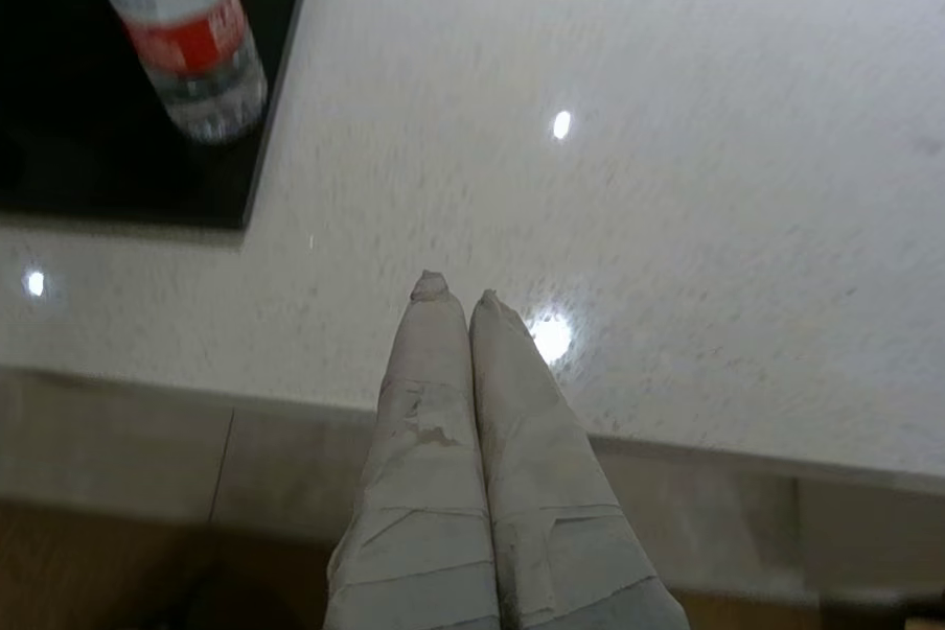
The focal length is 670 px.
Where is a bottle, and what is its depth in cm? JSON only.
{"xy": [197, 55], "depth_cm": 34.7}
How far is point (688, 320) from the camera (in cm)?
36.1
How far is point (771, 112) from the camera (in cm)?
40.2
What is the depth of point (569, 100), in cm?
41.0
